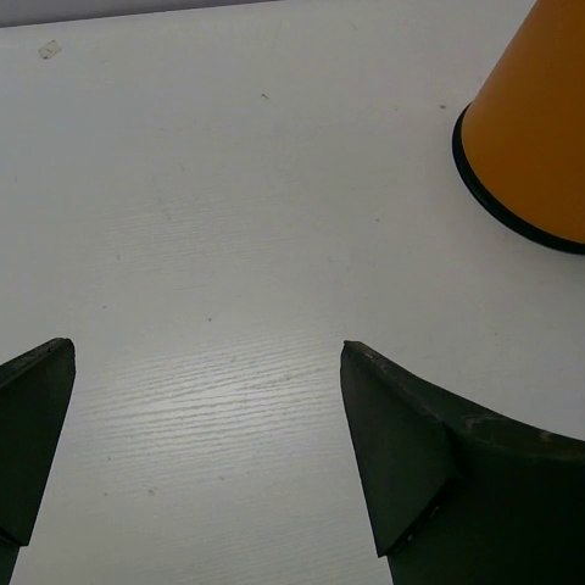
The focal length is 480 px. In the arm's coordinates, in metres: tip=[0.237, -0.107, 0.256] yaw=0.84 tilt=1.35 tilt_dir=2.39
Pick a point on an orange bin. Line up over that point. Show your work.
Orange bin: at (539, 134)
Going straight down, the gripper lands at: (198, 463)
Offset right in the picture ~ 0.286 m
Offset up in the picture ~ 0.256 m
Picture right, in the arm's axes = (cos(yaw), sin(yaw)) = (cos(0.84), sin(0.84)) = (0.667, 0.745)
Picture up, in the arm's axes = (-sin(yaw), cos(yaw)) = (-0.745, 0.667)
Move = offset right * picture right + offset up * picture up = 0.286 * (0.667, 0.745) + 0.256 * (-0.745, 0.667) = (0.000, 0.384) m
Goal = tip + move = (0.237, -0.107) + (0.000, 0.384) = (0.237, 0.277) m
Distance to move = sqrt(0.000**2 + 0.384**2) = 0.384 m
Already lined up (within 0.02 m)? 0.384 >= 0.02, so no
